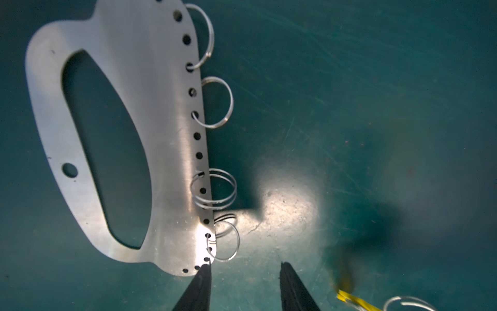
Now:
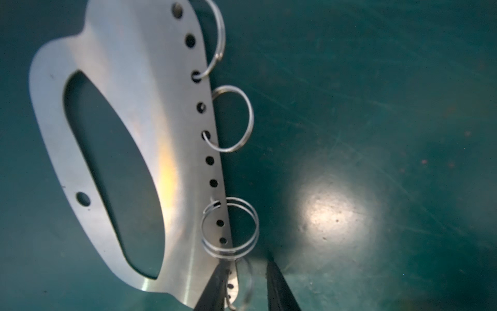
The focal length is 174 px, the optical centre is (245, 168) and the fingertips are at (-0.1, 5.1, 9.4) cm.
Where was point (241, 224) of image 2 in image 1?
[221, 190]
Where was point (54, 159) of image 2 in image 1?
[43, 129]
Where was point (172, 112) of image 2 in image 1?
[167, 94]
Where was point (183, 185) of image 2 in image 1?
[173, 155]
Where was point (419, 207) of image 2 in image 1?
[345, 175]
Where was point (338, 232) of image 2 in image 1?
[293, 195]
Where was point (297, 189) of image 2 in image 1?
[263, 161]
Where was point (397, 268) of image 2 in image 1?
[334, 222]
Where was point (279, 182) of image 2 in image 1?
[250, 155]
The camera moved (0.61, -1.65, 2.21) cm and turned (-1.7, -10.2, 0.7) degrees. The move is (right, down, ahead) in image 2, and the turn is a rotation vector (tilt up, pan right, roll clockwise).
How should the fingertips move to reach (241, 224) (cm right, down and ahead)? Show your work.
In image 1: (221, 190)
Lens distortion: small
With the camera's turn undone = (221, 190) rotated by (1.7, 10.2, -0.7) degrees = (252, 185)
Disparity in y = 185 − 224 = -39 px
Pixels from centre = 185 − 168 = 17 px
Depth = (focal length × move down − pixels from centre × move ahead) / disparity = (174 × (-1.65) − 17 × 2.21) / (-39) = (-287.1 − 37.57) / (-39) = -324.67 / (-39) = 8.3 cm
Right of the camera ≈ -0.2 cm
Down from the camera ≈ 2.5 cm
From the fingertips = (right, down, depth) − fingertips = (-0.2, 2.5, 8.3) − (-0.1, 5.1, 9.4) = (-0.1, -2.6, -1.1) cm
Between the fingers? no
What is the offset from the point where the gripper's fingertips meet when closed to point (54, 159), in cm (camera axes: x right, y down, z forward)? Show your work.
In image 1: (43, 129)
Lens distortion: small
With the camera's turn undone = (43, 129) rotated by (1.7, 10.2, -0.7) degrees = (103, 132)
Disparity in x = 103 − 54 = 49 px
Pixels from centre = 103 − 245 = -142 px
Depth = (focal length × move right − pixels from centre × move ahead) / disparity = (174 × 0.61 − (-142) × 2.21) / 49 = (106.14 − (-313.82)) / 49 = 419.96 / 49 = 8.6 cm
Right of the camera = (x − centre x) × depth / focal length = (54 − 245) × 8.6 / 174 = -9.4 cm
Down from the camera = (y − centre y) × depth / focal length = (159 − 168) × 8.6 / 174 = -0.4 cm
From the fingertips = (right, down, depth) − fingertips = (-9.4, -0.4, 8.6) − (-0.1, 5.1, 9.4) = (-9.3, -5.5, -0.8) cm
Between the fingers? no
